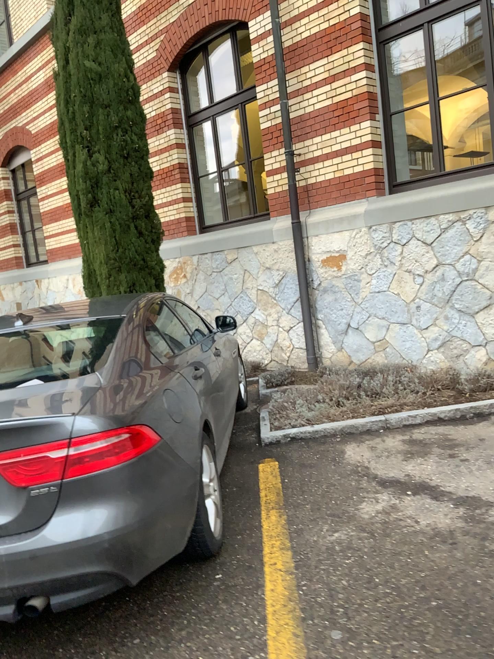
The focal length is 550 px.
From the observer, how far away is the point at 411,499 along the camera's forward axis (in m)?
3.08

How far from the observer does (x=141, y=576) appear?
249cm

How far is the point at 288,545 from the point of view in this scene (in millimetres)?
2785

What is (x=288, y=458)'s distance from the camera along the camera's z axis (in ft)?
13.3

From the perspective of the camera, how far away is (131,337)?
2.84m

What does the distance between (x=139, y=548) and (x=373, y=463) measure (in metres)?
1.96

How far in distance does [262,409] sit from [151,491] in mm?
2632

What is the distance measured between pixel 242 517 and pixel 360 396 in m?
1.96

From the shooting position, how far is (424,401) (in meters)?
4.65

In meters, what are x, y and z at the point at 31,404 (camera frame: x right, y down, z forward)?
(-0.89, 0.34, 2.27)

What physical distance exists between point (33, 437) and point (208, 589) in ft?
3.61

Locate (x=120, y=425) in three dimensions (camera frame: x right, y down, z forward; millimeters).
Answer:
(-537, 440, 2361)

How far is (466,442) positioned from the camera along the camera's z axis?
3750 millimetres

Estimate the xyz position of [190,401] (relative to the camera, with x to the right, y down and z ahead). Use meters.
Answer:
(-0.28, 0.39, 2.74)

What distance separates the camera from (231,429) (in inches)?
189

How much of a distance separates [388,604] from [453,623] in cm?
26

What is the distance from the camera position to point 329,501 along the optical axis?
3211 mm

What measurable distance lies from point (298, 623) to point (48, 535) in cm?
103
